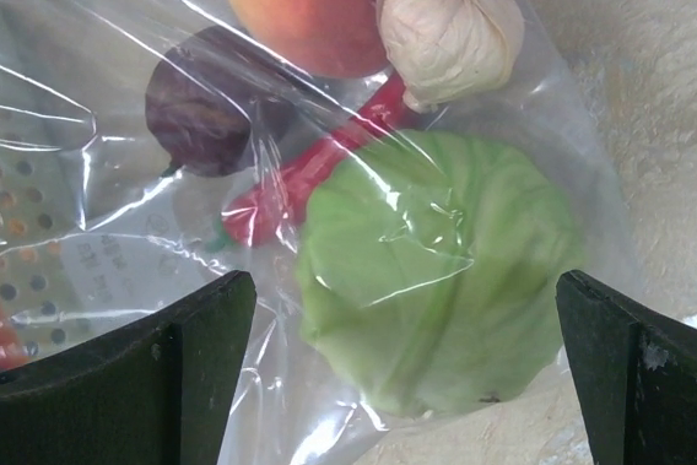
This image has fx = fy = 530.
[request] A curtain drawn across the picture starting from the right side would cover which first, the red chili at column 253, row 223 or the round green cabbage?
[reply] the round green cabbage
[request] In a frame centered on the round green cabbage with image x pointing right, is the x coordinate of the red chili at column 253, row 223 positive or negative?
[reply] negative
